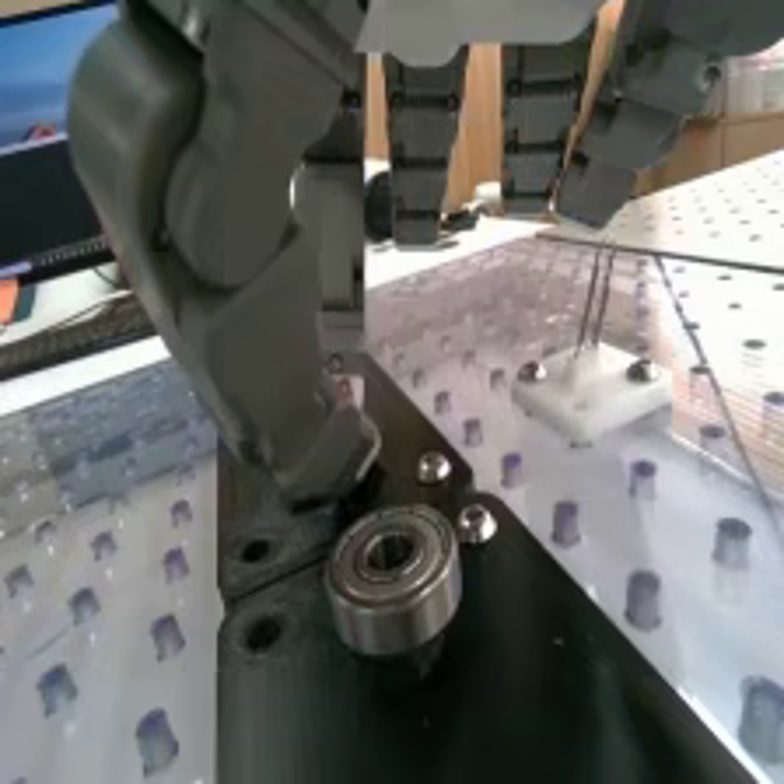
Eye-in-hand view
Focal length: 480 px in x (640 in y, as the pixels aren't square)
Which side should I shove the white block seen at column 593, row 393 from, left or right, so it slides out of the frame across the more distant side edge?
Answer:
right
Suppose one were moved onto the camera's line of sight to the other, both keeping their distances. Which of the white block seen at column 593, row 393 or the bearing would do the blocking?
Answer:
the bearing
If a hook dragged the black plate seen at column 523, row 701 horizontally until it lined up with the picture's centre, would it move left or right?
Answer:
left
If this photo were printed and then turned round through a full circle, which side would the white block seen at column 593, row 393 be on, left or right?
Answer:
right
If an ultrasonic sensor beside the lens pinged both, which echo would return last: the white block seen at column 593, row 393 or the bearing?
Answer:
the white block
